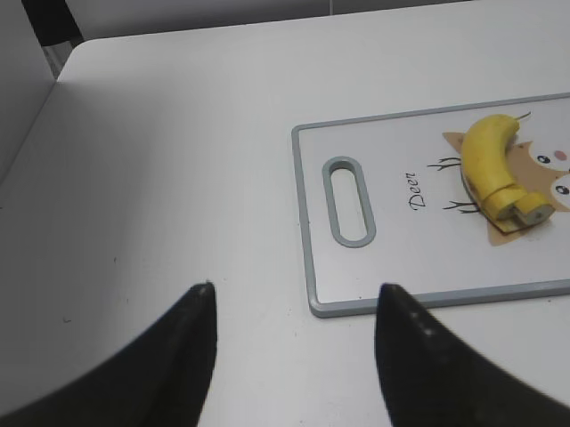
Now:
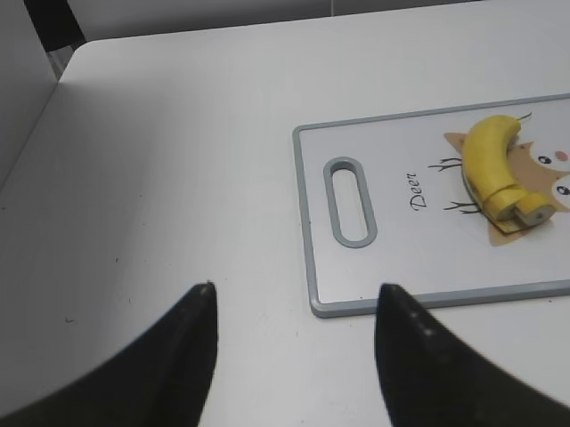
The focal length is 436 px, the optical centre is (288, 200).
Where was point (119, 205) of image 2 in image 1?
[117, 205]
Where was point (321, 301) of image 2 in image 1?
[320, 301]
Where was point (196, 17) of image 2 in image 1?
[194, 16]
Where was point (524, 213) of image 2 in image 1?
[523, 213]
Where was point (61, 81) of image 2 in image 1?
[59, 80]
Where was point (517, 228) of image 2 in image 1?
[517, 227]
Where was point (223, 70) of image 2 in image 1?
[222, 69]
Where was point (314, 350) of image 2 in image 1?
[313, 350]
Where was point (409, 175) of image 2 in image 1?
[408, 175]
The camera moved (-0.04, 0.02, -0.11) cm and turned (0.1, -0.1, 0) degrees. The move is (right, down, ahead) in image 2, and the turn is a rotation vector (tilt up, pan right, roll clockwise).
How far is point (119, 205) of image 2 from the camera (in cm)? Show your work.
Match in image 1: (117, 205)
Lens distortion: small
Without the rotation = (117, 205) rotated by (-0.1, 0.1, 0) degrees = (118, 206)
Parallax in x = 118 - 119 = -1 px, too small to triangulate
Depth by eye ≈ 43.8 cm
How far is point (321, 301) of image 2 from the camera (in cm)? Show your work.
Match in image 1: (320, 301)
Lens distortion: small
Without the rotation = (320, 301) rotated by (-0.1, 0.1, 0) degrees = (321, 302)
Parallax in y = 302 - 301 = 1 px, too small to triangulate
Depth by eye ≈ 35.3 cm
